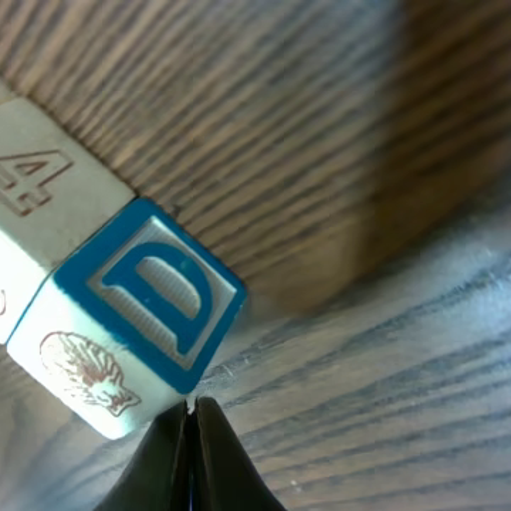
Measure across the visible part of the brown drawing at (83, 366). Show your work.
True span ≈ 2.0 cm
Edge pixels: (52, 332), (123, 410)
Apparent span = √((123 - 52)² + (410 - 332)²) = 105 px
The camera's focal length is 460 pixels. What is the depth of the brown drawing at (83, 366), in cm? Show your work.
Distance = focal length × true span / apparent span = 460 × 2.0 / 105 = 8.8 cm
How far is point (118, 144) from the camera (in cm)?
9.0
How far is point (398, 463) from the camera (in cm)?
10.5
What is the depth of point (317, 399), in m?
0.105
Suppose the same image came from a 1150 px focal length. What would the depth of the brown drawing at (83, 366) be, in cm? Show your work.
Distance = focal length × true span / apparent span = 1150 × 2.0 / 105 = 21.9 cm
